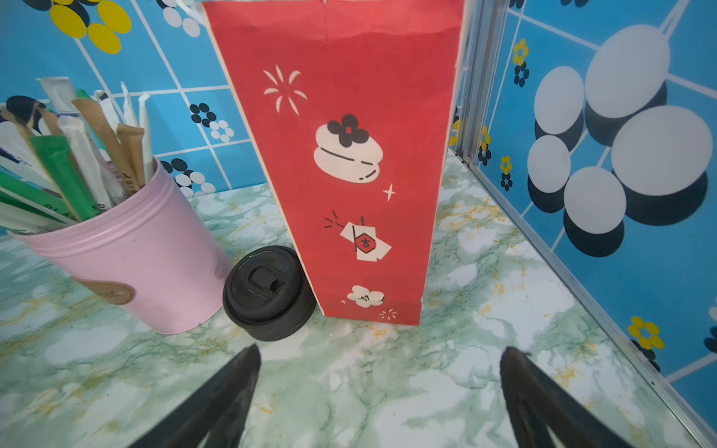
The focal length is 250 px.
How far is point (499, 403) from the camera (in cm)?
22.0
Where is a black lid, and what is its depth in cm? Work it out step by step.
Position in the image: (270, 302)
Opposite edges: (249, 254), (283, 337)
Apparent size = √((283 - 249)² + (337 - 254)²) = 90 px
True size ≈ 9.4 cm
Distance from the camera = focal length × true size / apparent size = 250 × 9.4 / 90 = 26.1 cm
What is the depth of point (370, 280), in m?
0.225
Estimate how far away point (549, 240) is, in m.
0.386
